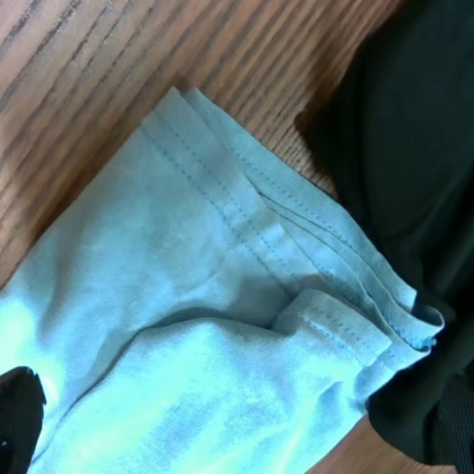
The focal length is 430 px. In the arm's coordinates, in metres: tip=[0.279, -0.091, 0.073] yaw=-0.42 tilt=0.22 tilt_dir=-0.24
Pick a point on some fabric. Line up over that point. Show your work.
Fabric: at (202, 310)
Going straight down, the gripper lands at: (199, 254)
Gap right in the picture ≈ -0.001 m
Gap up in the picture ≈ -0.023 m
Picture right, in the arm's axes = (cos(yaw), sin(yaw)) = (cos(-0.42), sin(-0.42)) = (0.913, -0.408)
Picture up, in the arm's axes = (-sin(yaw), cos(yaw)) = (0.408, 0.913)
Move = gap right × picture right + gap up × picture up = -0.001 × (0.913, -0.408) + (-0.023) × (0.408, 0.913) = (-0.010, -0.021) m
New position = tip + move = (0.279, -0.091) + (-0.010, -0.021) = (0.269, -0.112) m
Distance to move = √((-0.010)² + (-0.021)²) = 0.023 m
Lined up already (within 0.02 m)? 0.023 ≥ 0.02, so no
